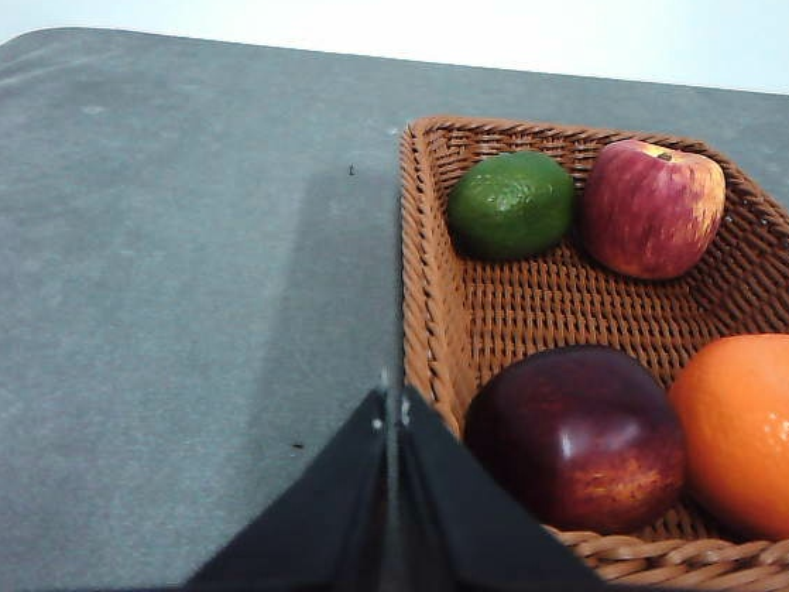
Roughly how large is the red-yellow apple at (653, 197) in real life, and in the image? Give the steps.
Physical span ≈ 6.8 cm
Edge pixels: (636, 275), (664, 148)
Span in pixels = √((664 − 636)² + (275 − 148)²) = 130 px
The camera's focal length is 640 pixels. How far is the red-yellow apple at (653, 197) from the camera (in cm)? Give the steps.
Depth = focal length × physical span ÷ span in pixels = 640 × 6.8 ÷ 130 = 33.5 cm
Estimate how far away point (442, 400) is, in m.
0.196
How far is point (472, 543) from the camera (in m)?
0.075
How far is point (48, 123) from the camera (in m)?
0.490
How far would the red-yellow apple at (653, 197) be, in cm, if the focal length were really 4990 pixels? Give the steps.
Depth = focal length × physical span ÷ span in pixels = 4990 × 6.8 ÷ 130 = 261.0 cm
